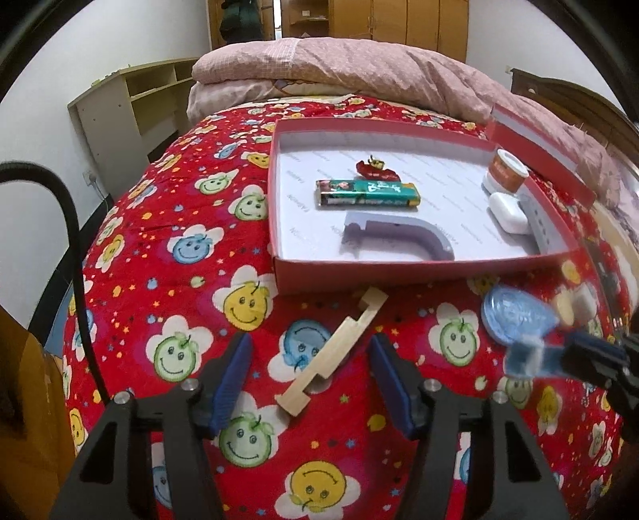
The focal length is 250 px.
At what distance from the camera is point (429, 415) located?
0.06 m

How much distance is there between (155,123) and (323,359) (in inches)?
76.29

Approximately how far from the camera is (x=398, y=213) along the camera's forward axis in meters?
0.17

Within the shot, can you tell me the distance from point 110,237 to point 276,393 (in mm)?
200

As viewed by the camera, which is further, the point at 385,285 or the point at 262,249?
the point at 262,249

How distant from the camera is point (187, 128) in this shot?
5.220 feet

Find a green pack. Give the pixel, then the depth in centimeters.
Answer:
(368, 193), 16.7 centimeters

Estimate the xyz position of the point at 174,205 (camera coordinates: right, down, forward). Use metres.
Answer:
(-0.114, -0.057, 0.179)

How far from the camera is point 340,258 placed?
0.15 meters

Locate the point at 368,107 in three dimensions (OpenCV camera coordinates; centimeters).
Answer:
(11.2, -31.7, 38.1)

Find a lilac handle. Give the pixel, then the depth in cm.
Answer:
(399, 235), 15.0 cm

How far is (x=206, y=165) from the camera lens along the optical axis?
22.7 cm

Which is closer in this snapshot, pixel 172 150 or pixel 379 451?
pixel 379 451

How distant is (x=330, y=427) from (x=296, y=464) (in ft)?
0.08

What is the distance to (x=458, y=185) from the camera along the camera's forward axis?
0.653 ft

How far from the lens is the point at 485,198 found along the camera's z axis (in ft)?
0.62

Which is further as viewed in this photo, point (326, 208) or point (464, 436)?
point (326, 208)

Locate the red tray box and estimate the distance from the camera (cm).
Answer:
[399, 273], 11.8 cm

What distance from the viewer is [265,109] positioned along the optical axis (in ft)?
1.29

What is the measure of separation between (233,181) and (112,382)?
0.18m
